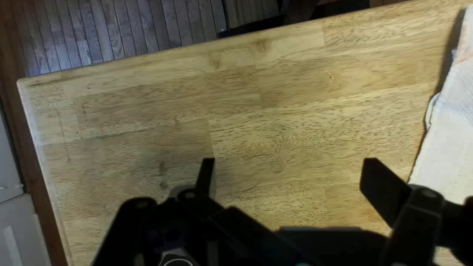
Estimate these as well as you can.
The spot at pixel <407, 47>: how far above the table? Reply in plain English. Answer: Its height is 0.0 centimeters.
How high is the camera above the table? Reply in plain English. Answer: The camera is at 39.4 centimeters.
